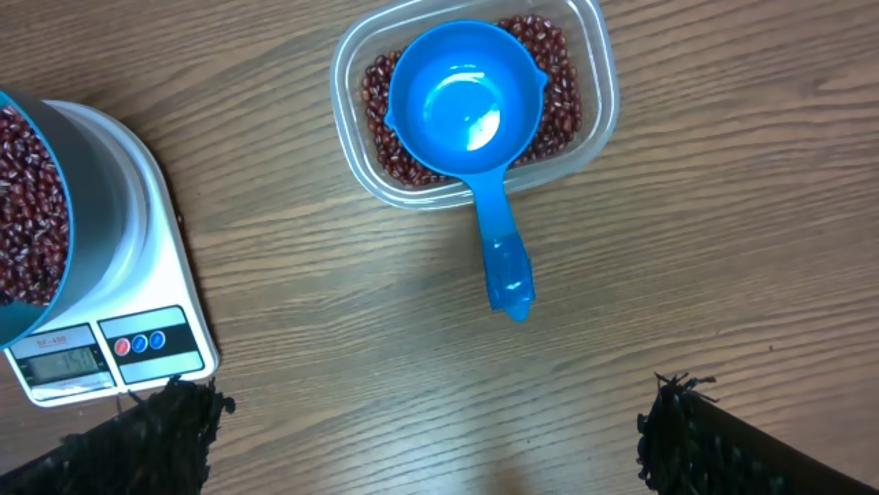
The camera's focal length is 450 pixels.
1. right of the claw: the beans at <563, 112>?
(A) Yes
(B) No
(A) Yes
2. you need to point at the beans at <563, 112> - up or down in your camera picture?
(A) up
(B) down
(A) up
3. Alignment to the small blue plastic scoop at <467, 102>, two components please: lateral and vertical.
(A) 0.8 inches right and 1.4 inches down
(B) 0.8 inches right and 1.4 inches up
(B) 0.8 inches right and 1.4 inches up
4. How far ahead of the fingertips is the beans at <563, 112>, measured along the gripper's pointing direction?
(A) 8.7 inches
(B) 4.4 inches
(C) 16.9 inches
(A) 8.7 inches
